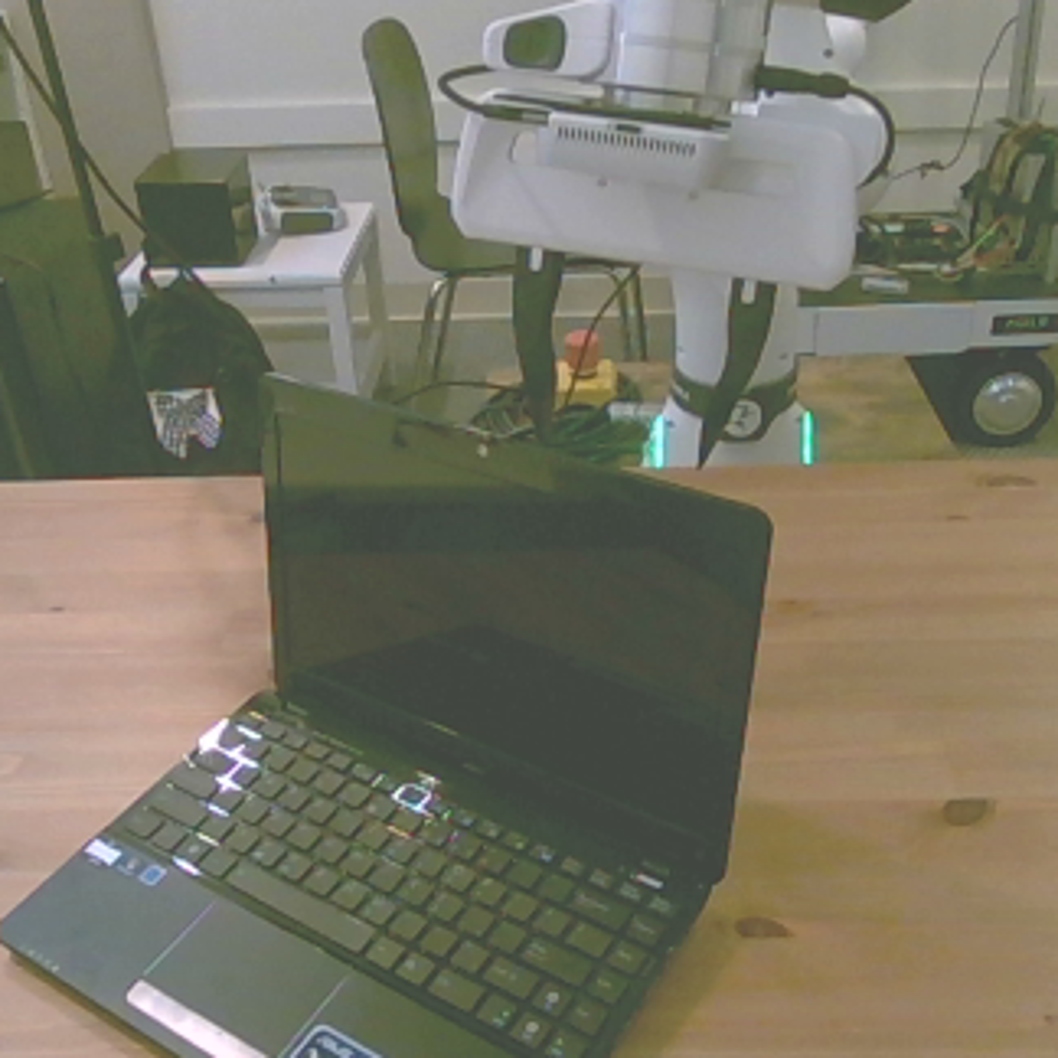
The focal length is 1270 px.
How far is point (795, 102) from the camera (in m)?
0.581
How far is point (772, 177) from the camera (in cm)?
58.2
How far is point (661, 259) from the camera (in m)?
0.607
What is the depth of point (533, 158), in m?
0.613
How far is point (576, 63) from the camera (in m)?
0.573
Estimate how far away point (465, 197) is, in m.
0.625
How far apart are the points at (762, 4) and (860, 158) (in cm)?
8.0
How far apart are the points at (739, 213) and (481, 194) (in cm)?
12.7
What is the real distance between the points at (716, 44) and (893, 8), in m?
0.140
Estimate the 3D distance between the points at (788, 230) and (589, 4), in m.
0.134
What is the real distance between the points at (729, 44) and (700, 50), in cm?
1.4
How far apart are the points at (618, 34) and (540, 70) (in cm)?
4.2
